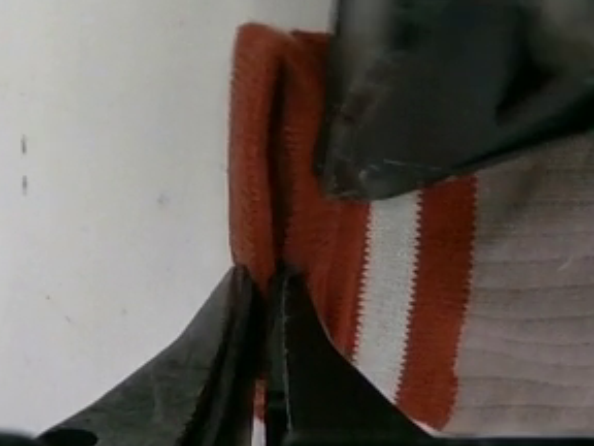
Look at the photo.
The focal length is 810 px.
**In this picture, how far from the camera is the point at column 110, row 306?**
Along the camera's viewing axis, the point at column 110, row 306 is 6.5 inches out.

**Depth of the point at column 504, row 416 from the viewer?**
The scene depth at the point at column 504, row 416 is 6.5 inches.

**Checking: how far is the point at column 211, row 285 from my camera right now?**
The photo places the point at column 211, row 285 at a depth of 6.4 inches.

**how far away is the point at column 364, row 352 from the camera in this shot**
From the look of it, the point at column 364, row 352 is 6.2 inches from the camera.

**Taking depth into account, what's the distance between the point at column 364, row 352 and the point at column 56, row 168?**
The vector from the point at column 364, row 352 to the point at column 56, row 168 has a length of 2.7 inches.

